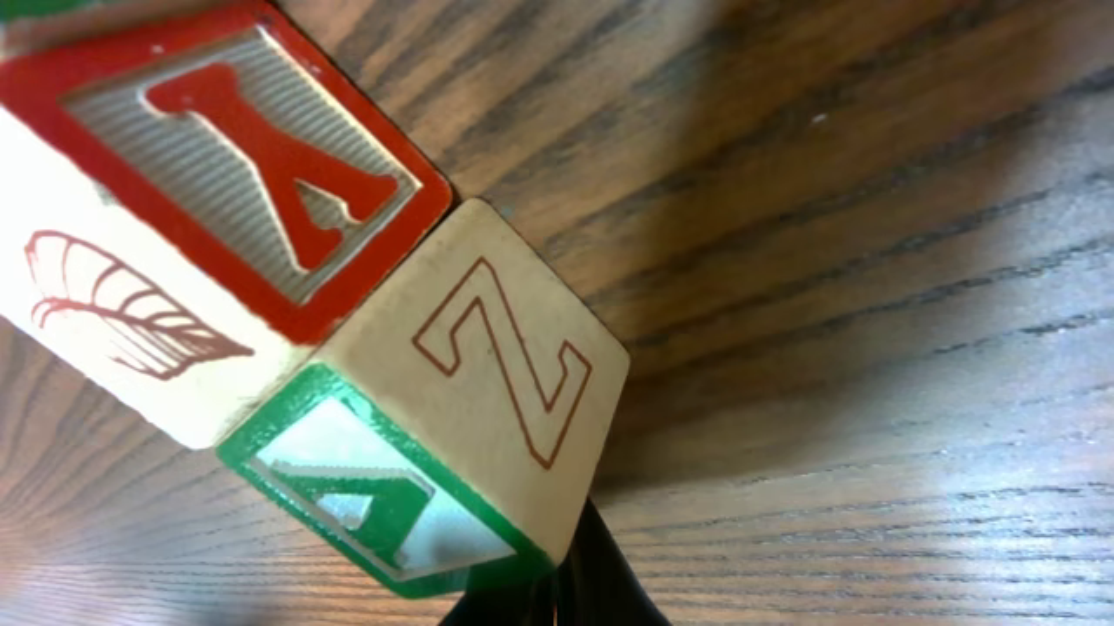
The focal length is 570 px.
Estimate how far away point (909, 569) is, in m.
0.081
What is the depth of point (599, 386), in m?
0.069
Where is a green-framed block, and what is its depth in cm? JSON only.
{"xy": [322, 452], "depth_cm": 5.3}
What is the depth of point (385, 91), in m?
0.063
